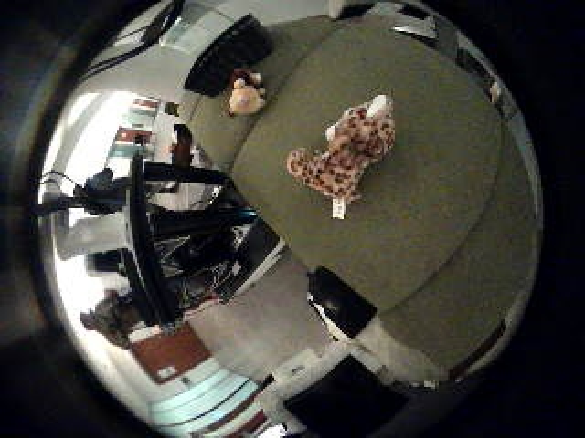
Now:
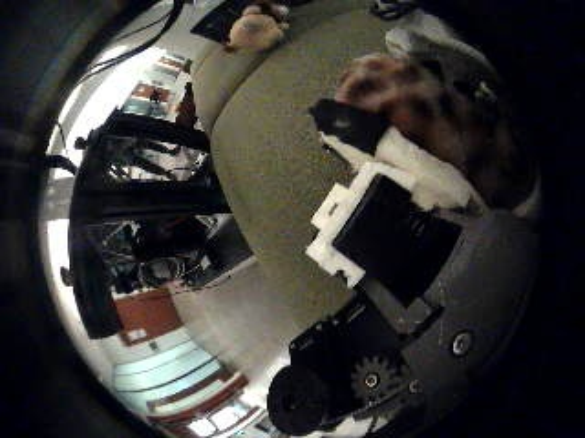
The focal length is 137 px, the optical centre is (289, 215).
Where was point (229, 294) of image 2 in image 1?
[254, 306]
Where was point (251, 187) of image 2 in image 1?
[271, 198]
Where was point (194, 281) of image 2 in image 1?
[225, 293]
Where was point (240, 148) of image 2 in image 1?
[259, 180]
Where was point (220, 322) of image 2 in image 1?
[250, 337]
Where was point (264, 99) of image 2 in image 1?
[266, 152]
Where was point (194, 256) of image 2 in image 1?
[224, 267]
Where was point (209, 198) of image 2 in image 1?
[237, 213]
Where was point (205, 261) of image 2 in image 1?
[236, 267]
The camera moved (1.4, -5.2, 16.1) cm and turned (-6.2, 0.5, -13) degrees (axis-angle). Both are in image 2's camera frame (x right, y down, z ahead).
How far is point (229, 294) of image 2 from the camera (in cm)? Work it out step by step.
In image 1: (254, 306)
Lens distortion: too large to triangulate
Estimated depth: about 99.3 cm
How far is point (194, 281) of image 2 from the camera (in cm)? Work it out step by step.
In image 1: (225, 293)
Lens distortion: too large to triangulate
Estimated depth: about 54.1 cm
